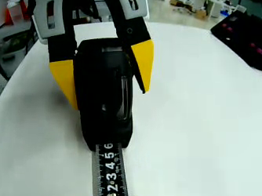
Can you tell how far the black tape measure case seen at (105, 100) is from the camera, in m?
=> 0.128 m.
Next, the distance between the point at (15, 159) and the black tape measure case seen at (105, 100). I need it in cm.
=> 11.8 cm.
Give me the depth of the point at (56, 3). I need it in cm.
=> 11.6 cm.
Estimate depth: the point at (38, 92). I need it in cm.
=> 21.4 cm.
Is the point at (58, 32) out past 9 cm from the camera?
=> Yes.
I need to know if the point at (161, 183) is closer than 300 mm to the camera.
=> Yes.
